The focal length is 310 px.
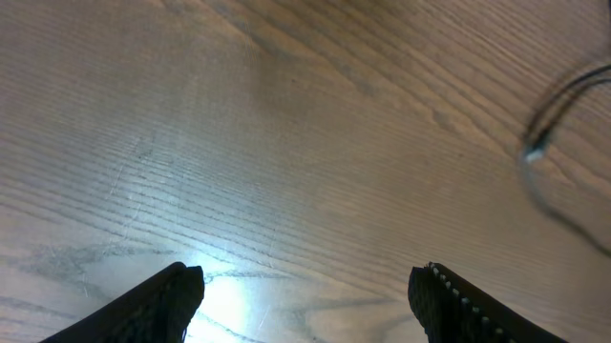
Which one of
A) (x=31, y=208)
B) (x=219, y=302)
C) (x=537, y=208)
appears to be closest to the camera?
(x=31, y=208)

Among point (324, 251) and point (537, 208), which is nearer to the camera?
point (324, 251)

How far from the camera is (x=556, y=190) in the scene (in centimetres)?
34.4

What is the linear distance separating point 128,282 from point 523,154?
399 millimetres

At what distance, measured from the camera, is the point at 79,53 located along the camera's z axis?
0.711 ft

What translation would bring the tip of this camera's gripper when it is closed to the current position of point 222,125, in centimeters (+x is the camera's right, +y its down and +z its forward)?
(-6.7, -7.1, 15.4)

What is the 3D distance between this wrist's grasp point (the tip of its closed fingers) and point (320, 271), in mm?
212

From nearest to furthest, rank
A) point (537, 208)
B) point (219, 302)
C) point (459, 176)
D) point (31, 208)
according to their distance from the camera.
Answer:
point (31, 208)
point (219, 302)
point (459, 176)
point (537, 208)

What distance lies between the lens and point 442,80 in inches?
11.22

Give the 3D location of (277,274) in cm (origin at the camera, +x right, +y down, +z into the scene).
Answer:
(-2.8, 9.6, 28.8)

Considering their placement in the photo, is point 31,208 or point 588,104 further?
point 588,104

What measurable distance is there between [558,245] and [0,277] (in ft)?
1.79

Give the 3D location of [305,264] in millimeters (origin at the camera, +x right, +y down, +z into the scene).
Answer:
(-3, 87, 292)

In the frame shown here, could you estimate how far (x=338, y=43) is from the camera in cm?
25.6

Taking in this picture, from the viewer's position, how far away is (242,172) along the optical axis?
0.26 m

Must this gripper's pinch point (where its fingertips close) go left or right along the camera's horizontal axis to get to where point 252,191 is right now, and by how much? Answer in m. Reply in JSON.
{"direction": "left", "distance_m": 0.046}

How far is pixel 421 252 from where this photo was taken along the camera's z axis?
12.57 inches

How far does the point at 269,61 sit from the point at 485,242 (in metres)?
0.29

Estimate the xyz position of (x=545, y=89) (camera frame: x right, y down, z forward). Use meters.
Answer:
(0.243, -0.085, 0.313)

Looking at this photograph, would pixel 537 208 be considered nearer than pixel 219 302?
No

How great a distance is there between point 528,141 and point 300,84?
0.819ft

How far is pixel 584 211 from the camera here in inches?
14.21

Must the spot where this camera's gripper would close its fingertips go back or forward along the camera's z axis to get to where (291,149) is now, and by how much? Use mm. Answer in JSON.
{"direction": "forward", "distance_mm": 171}

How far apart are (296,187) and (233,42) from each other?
0.13 m

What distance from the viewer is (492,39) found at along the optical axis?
11.33 inches

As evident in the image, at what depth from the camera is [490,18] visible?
0.28m

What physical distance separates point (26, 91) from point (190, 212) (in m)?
0.14
